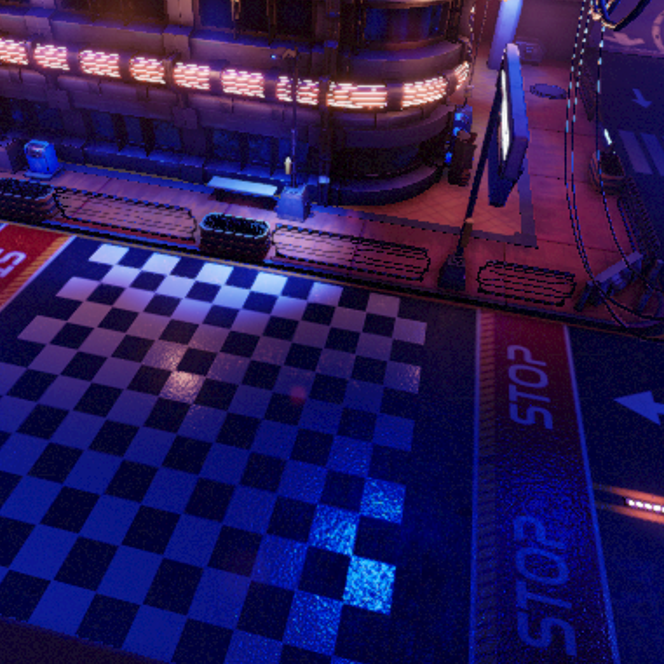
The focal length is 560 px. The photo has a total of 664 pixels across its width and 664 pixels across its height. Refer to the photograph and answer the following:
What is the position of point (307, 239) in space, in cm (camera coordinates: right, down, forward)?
(-78, -300, 1756)

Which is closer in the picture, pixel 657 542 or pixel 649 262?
pixel 657 542

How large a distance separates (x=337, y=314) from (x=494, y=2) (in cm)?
2994

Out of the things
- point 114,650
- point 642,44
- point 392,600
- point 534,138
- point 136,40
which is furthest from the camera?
point 642,44

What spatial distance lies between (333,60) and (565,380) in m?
11.8

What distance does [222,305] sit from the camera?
1670 centimetres

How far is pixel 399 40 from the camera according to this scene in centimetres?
1742

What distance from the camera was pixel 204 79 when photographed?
17.6 m

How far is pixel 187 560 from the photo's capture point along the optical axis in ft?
37.4

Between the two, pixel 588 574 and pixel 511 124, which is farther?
pixel 588 574

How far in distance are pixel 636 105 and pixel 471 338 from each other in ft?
75.2

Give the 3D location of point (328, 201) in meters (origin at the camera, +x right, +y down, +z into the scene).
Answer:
(-0.14, -4.97, 20.58)

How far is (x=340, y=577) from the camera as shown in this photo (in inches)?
447

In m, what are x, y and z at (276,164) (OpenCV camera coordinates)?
(-2.12, -6.42, 20.74)

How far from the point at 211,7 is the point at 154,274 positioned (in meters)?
8.90

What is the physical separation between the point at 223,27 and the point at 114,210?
24.1 ft

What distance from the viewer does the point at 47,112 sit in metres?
21.4

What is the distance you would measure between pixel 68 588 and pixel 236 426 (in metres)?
4.63

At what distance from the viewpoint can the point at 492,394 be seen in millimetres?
14867

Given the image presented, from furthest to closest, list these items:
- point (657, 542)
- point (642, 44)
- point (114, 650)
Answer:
point (642, 44) → point (657, 542) → point (114, 650)

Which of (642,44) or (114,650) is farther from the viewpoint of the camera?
(642,44)

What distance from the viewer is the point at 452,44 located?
1840cm

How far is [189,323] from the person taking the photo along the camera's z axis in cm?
1609
